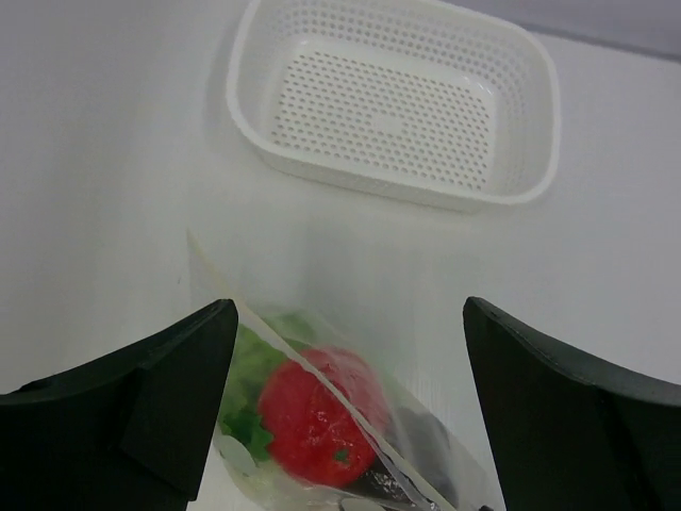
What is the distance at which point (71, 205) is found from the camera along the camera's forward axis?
434 mm

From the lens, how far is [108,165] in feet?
1.48

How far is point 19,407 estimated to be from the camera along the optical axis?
52 mm

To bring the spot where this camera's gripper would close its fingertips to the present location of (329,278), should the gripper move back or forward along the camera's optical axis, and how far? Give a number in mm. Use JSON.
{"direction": "forward", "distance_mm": 306}

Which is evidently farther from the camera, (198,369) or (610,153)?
(610,153)

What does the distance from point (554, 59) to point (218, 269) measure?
1.810 ft

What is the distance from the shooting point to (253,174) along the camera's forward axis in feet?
1.56

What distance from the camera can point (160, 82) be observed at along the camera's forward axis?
0.49m

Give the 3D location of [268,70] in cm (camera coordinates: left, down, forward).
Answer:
(9.2, -22.1, 49.4)

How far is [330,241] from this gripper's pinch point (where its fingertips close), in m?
0.32

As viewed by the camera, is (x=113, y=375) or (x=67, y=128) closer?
(x=113, y=375)

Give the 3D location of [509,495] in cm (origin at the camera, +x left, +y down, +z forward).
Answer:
(-4.1, 6.1, 10.4)

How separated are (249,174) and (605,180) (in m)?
0.46

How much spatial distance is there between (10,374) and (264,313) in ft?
0.79

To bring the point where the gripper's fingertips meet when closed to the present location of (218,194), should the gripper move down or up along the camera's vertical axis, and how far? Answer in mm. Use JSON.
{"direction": "up", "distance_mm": 88}

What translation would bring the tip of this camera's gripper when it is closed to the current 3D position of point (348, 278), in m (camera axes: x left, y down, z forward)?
(-0.002, 0.005, 0.310)

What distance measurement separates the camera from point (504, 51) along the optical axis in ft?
1.65

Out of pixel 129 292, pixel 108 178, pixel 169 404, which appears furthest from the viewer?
pixel 108 178

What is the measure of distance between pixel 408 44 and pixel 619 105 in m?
0.33

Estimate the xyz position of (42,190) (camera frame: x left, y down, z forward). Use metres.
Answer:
(0.321, -0.070, 0.434)

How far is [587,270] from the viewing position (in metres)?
0.51

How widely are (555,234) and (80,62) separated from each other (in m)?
0.61

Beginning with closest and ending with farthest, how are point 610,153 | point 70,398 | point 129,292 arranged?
point 70,398 < point 129,292 < point 610,153

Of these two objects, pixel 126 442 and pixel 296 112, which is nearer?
pixel 126 442

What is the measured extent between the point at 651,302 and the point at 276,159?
485 millimetres

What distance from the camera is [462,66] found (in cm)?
53.8

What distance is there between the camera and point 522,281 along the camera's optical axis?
1.608 ft
